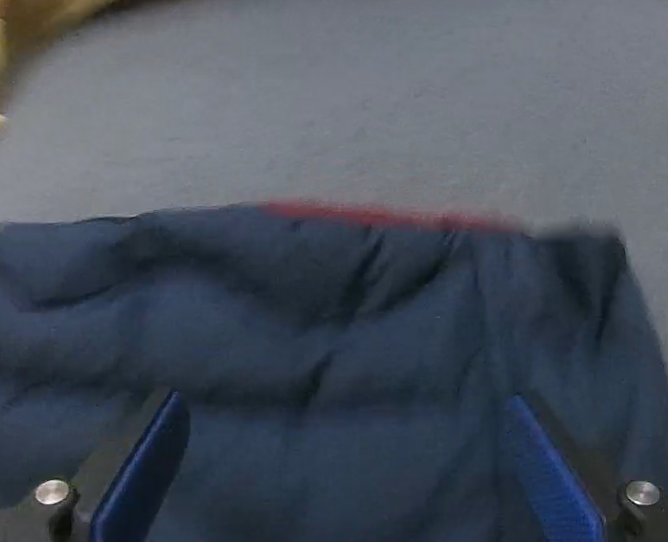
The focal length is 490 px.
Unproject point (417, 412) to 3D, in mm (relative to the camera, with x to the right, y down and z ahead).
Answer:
(30, 51, 168)

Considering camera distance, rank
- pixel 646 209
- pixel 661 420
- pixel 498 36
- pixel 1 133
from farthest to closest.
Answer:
pixel 1 133, pixel 498 36, pixel 646 209, pixel 661 420

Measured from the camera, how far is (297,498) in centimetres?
15.3

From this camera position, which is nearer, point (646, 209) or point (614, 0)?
point (646, 209)

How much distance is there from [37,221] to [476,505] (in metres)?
0.344

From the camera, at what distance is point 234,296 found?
198 millimetres

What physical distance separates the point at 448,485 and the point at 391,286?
0.082 metres

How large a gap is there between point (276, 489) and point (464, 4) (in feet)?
1.259

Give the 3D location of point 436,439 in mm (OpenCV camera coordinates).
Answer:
(36, 59, 161)

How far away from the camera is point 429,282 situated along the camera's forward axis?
19.8cm

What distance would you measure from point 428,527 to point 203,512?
7.7 cm

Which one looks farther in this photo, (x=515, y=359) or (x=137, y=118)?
(x=137, y=118)

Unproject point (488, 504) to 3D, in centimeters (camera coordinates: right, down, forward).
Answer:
(5.2, 7.9, 14.4)

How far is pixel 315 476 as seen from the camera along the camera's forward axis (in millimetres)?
158

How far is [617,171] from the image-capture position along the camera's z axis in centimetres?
23.5

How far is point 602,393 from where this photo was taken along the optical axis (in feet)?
0.510

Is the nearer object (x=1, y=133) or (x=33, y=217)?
(x=33, y=217)

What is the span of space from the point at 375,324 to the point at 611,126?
198mm

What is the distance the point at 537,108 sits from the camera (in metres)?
0.272

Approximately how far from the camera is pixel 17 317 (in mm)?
199

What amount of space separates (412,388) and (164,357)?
0.099m

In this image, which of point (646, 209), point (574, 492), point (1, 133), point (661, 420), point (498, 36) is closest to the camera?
point (574, 492)

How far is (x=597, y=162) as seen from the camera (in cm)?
24.1
